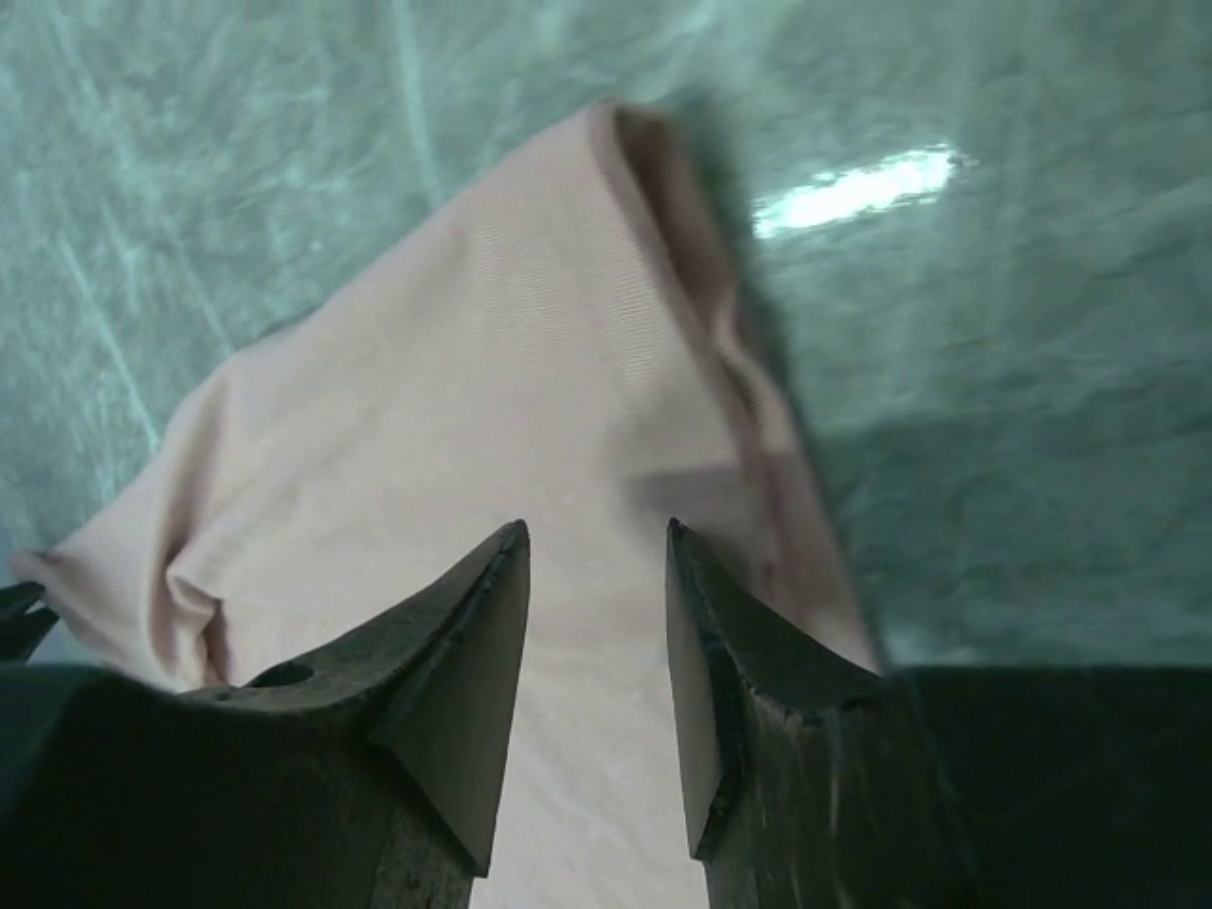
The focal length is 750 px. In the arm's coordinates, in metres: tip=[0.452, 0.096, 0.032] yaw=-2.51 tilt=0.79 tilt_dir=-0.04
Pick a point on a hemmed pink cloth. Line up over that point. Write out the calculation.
Hemmed pink cloth: at (540, 360)
Where the gripper would land: (642, 513)
Error right in the picture ≈ -0.025 m
Error up in the picture ≈ 0.031 m
Picture right, in the arm's axes = (cos(yaw), sin(yaw)) = (cos(-2.51), sin(-2.51)) = (-0.807, -0.590)
Picture up, in the arm's axes = (-sin(yaw), cos(yaw)) = (0.590, -0.807)
Move = error right × picture right + error up × picture up = -0.025 × (-0.807, -0.590) + 0.031 × (0.590, -0.807) = (0.038, -0.010) m
Target = tip + move = (0.452, 0.096) + (0.038, -0.010) = (0.490, 0.086) m
Length of the move = √(0.038² + (-0.010)²) = 0.039 m
Already lined up (within 0.02 m)? 0.039 ≥ 0.02, so no
